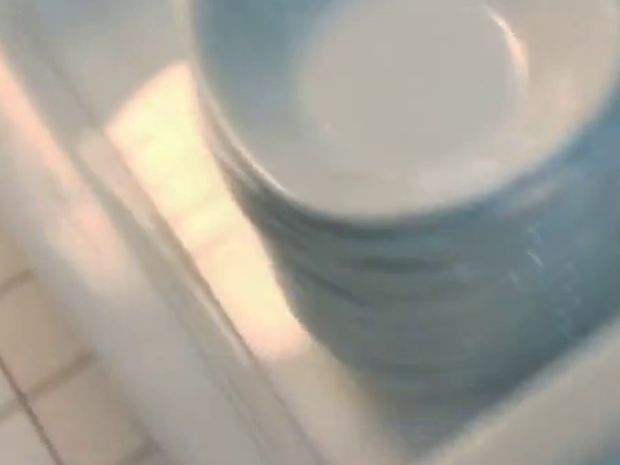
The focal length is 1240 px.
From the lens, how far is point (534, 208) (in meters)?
0.351

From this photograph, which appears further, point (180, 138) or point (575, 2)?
point (180, 138)

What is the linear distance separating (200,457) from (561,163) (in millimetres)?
128

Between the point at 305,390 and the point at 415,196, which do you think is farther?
the point at 305,390

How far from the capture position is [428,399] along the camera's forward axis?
464mm

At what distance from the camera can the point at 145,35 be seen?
1.895ft

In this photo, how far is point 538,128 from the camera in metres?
0.352

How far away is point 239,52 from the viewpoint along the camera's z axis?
0.389m

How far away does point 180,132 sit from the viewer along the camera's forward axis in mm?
547

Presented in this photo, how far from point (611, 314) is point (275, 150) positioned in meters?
0.164

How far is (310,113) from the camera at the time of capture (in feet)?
1.248

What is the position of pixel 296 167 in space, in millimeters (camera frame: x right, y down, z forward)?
(-4, -19, 364)

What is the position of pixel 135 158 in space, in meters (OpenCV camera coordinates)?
(-0.074, -0.031, 0.544)

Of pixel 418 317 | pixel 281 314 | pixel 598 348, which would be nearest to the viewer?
pixel 598 348

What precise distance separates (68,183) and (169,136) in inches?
6.94

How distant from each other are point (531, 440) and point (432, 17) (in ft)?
0.486

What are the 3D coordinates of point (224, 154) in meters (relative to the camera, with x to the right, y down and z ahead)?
(-0.025, -0.023, 0.376)

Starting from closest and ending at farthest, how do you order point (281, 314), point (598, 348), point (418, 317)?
1. point (598, 348)
2. point (418, 317)
3. point (281, 314)

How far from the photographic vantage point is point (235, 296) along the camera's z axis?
0.501 metres

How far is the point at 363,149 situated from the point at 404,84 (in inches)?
1.08

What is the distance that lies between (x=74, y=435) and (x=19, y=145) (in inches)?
5.82

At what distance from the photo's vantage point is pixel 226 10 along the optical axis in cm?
39.3

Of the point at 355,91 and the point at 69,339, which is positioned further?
the point at 69,339
